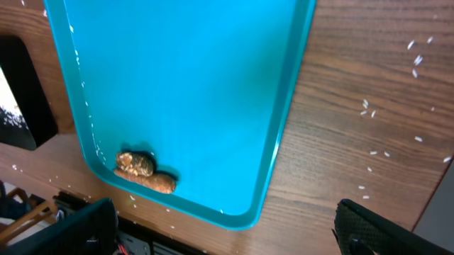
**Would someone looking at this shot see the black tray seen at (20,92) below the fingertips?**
no

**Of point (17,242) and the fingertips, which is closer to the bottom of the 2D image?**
point (17,242)

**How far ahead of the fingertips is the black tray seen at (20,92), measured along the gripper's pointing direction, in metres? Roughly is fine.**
0.25 m

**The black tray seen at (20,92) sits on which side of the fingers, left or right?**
left

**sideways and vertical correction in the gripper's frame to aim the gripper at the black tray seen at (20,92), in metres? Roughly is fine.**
0.30 m left, then 0.02 m down

